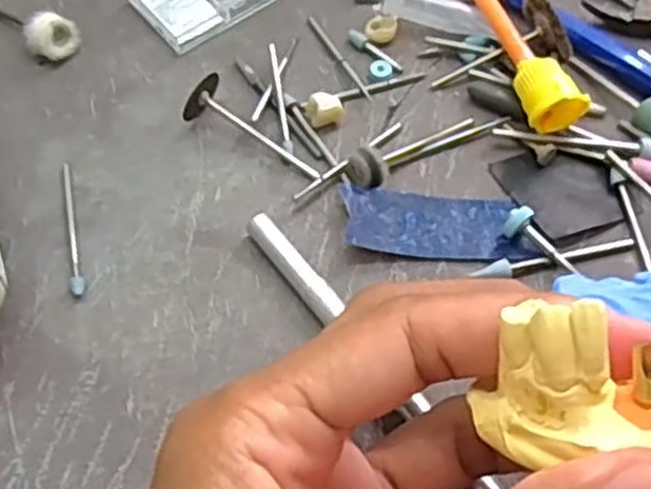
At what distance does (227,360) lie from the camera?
0.21 metres

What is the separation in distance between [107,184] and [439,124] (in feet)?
0.34

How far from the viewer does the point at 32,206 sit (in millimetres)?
235

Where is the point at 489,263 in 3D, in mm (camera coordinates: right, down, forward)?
(46, 5, 225)

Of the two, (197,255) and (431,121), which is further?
(431,121)

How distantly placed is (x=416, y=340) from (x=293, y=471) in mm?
33

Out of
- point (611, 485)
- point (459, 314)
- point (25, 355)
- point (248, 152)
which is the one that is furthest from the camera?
point (248, 152)

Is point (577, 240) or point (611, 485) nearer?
point (611, 485)

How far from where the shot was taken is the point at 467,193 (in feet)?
0.78

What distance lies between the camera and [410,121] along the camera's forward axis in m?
0.25

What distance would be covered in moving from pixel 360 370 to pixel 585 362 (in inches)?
1.56

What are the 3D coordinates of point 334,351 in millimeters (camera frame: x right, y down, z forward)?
(2, 20, 150)

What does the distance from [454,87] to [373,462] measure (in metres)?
0.13

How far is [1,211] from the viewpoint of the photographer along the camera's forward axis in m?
0.23

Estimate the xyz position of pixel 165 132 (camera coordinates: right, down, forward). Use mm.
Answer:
(-51, -36, 250)

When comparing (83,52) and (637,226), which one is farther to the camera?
(83,52)

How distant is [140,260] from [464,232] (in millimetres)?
93

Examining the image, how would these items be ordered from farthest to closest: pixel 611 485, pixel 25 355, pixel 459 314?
pixel 25 355, pixel 459 314, pixel 611 485

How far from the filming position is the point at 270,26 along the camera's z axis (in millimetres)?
271

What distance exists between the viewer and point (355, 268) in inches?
8.93

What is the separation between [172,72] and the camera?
0.860ft

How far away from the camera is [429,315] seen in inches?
5.83
